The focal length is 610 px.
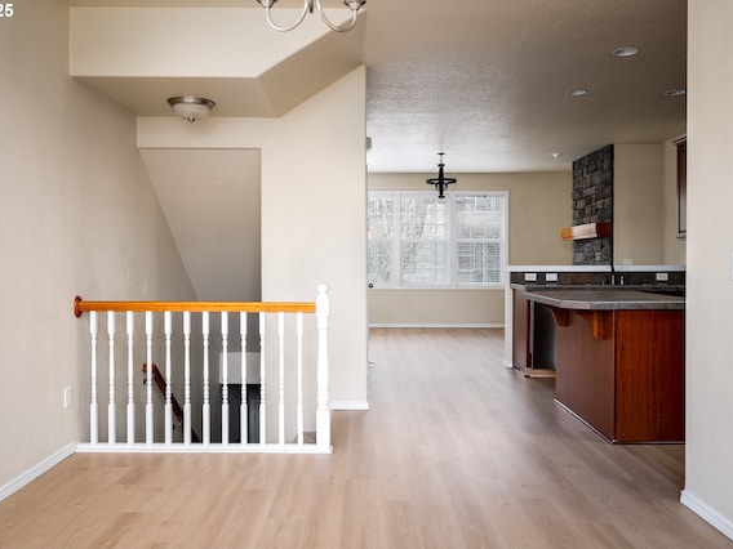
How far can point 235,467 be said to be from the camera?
330cm

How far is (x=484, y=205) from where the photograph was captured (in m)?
10.6

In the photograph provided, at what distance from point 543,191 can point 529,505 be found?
832cm

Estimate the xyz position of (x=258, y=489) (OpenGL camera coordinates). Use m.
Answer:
(-0.53, -1.06, -2.99)

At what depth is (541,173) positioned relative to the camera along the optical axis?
34.0ft

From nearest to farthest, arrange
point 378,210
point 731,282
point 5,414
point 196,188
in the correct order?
point 731,282 < point 5,414 < point 196,188 < point 378,210

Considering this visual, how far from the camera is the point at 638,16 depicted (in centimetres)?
372

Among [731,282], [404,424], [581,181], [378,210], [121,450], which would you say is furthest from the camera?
[378,210]

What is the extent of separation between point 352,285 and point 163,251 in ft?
5.87

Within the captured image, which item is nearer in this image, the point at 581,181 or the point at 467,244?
the point at 581,181

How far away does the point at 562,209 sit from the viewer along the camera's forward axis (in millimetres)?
10391

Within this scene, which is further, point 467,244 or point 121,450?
point 467,244

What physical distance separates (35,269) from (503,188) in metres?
8.43

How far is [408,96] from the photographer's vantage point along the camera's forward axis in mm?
5496

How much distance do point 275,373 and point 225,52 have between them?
7.70ft

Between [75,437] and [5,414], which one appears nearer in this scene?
[5,414]

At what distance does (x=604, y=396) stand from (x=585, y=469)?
72 cm

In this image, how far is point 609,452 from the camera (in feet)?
11.8

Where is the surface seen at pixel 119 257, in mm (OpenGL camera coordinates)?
(-1763, 124, -4324)

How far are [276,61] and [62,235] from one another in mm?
1638

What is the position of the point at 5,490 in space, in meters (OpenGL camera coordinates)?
(-1.75, -1.05, -2.93)

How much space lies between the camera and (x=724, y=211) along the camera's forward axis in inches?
100

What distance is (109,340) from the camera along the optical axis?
3895 millimetres
